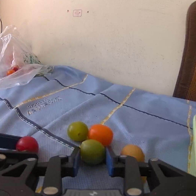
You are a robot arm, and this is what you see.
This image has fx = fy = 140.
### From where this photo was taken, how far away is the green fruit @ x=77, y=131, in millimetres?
178 millimetres.

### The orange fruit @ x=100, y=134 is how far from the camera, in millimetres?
174 millimetres.

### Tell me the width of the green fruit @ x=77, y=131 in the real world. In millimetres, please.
29 millimetres.

